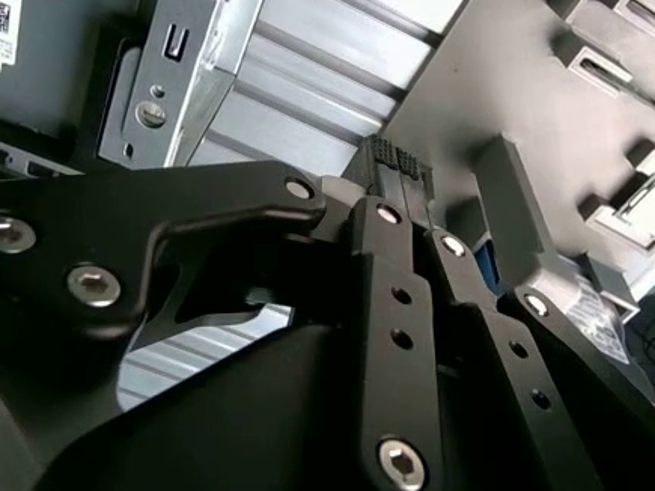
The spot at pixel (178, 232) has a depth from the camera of 89 millimetres.
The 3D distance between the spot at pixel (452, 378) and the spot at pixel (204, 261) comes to 45 millimetres.
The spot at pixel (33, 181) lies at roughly 83 millimetres from the camera.
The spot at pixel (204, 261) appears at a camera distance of 99 millimetres.
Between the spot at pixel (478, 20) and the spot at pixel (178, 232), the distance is 291 millimetres.
